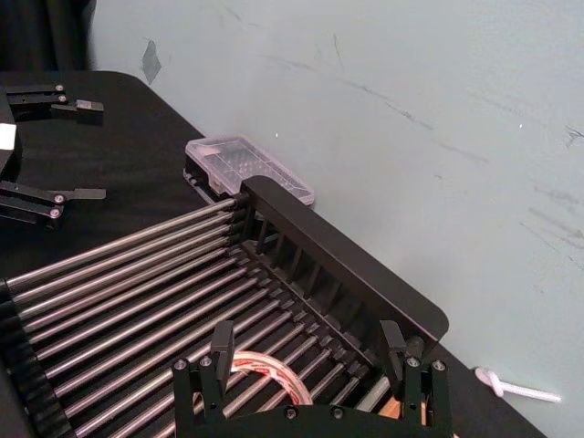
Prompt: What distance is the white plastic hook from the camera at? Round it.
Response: Maybe 33 cm.

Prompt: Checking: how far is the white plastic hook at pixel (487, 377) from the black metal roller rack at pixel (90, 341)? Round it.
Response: approx 34 cm

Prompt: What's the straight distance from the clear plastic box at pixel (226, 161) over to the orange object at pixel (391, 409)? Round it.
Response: My estimate is 32 cm.

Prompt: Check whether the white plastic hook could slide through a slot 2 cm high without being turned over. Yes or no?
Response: No

